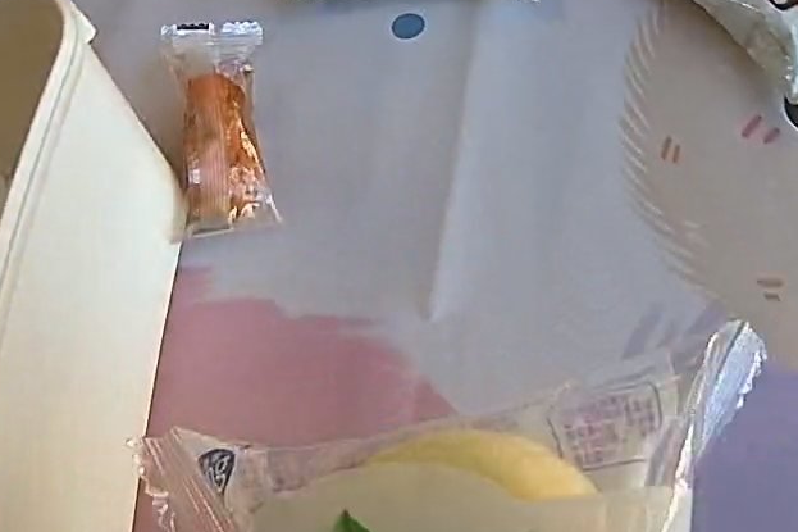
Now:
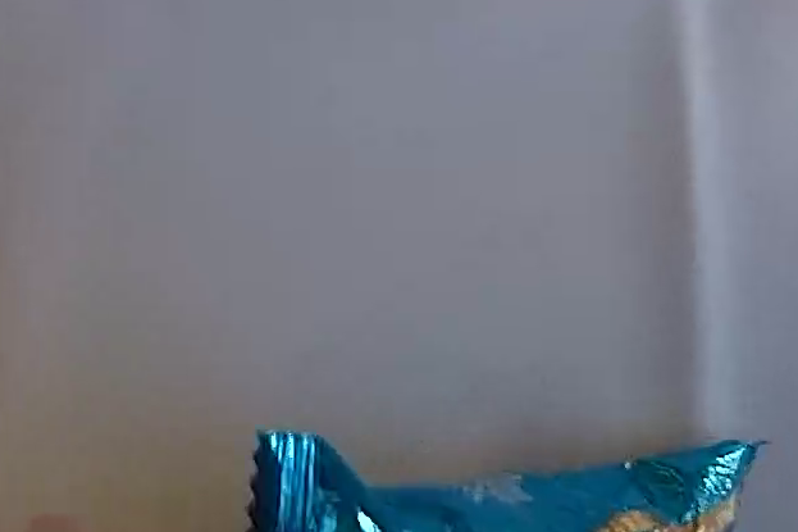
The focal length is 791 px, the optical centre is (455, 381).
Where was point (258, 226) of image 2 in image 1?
out of view
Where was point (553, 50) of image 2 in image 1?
out of view
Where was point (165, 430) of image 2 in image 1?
out of view
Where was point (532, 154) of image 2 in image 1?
out of view
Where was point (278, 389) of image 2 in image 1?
out of view
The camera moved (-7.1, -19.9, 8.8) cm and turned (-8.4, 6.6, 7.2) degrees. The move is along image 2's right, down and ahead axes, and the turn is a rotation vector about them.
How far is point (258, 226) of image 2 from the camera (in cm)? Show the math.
Same point in image 1: out of view, so can't triangulate
Depth ≈ 12.4 cm
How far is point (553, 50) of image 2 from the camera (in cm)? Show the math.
Same point in image 1: out of view, so can't triangulate
Depth ≈ 12.5 cm
